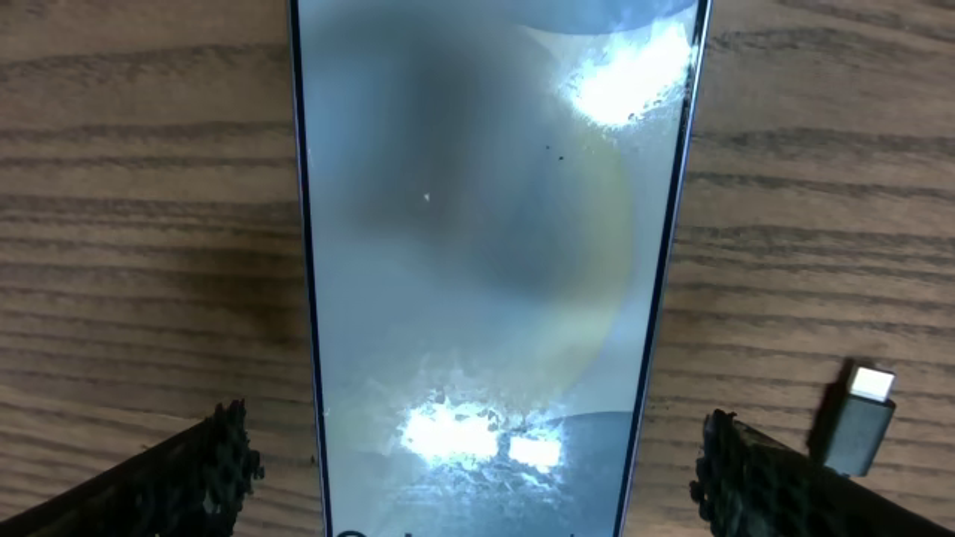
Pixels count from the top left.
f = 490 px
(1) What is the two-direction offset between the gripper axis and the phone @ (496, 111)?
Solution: right: 0.4 cm, up: 5.9 cm
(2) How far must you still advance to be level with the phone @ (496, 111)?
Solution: 2.6 cm
